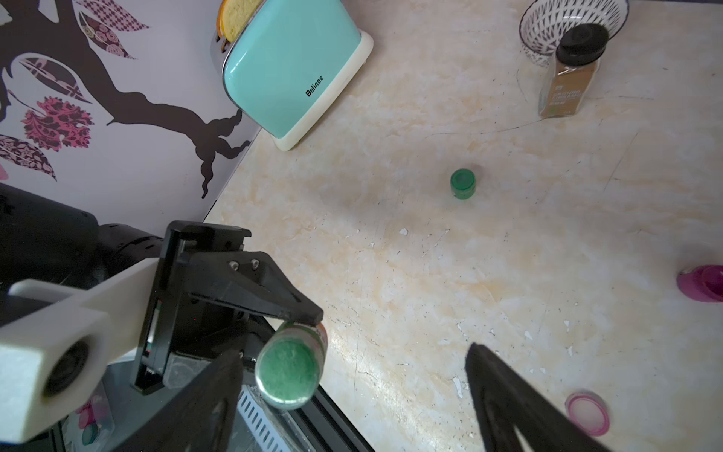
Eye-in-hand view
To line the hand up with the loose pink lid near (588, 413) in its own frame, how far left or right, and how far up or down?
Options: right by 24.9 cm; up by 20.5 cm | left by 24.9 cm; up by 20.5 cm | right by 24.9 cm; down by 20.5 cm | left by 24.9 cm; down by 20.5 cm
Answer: right by 24.9 cm; down by 20.5 cm
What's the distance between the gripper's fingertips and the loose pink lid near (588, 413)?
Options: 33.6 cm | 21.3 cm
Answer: 33.6 cm
